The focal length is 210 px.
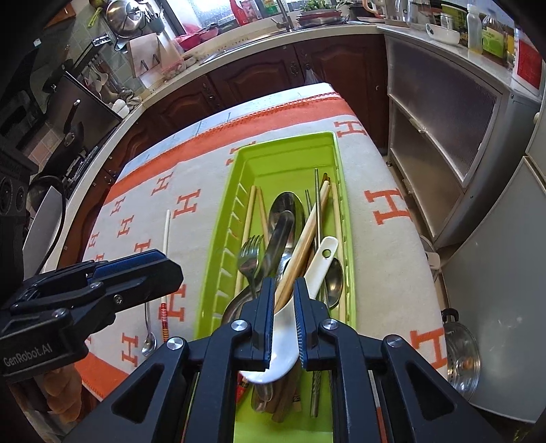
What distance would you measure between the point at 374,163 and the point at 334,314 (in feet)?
0.599

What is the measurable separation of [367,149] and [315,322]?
24.1 cm

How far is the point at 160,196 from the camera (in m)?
0.332

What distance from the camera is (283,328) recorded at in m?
0.143

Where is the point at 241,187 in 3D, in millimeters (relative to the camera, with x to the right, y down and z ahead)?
(-47, -54, 234)

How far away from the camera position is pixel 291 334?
0.138 m

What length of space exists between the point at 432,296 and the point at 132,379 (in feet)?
0.674

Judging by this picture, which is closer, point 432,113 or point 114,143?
point 432,113

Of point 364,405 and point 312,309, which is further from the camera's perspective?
point 312,309

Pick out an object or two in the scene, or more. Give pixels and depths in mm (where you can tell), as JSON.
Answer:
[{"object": "steel pot", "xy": [461, 358]}, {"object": "fork", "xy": [251, 254], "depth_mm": 184}, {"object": "small spoon", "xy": [148, 327], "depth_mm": 205}, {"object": "lime-green tray", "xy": [290, 153], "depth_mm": 239}, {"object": "white chopstick", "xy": [166, 234], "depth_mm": 272}, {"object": "white ceramic spoon", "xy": [322, 259], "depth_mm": 157}]

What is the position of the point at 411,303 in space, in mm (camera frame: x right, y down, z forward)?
(109, 59, 145)

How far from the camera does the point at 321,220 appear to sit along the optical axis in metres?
0.188

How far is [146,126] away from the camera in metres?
0.731

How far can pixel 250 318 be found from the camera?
3.46 inches

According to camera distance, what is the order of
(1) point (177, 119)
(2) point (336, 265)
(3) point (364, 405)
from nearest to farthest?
(3) point (364, 405) → (2) point (336, 265) → (1) point (177, 119)

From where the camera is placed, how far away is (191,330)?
0.191m

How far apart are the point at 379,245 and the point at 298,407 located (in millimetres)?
160

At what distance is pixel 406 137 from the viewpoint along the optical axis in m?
0.719
